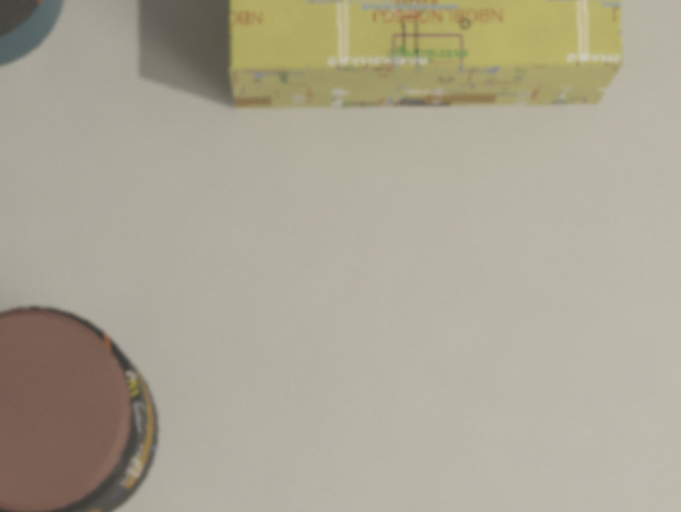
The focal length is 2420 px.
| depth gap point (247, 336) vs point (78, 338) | 5 inches. |
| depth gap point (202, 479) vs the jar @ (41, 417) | 4 inches. |
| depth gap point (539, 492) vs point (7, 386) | 4 inches. |
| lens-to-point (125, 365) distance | 30 inches. |
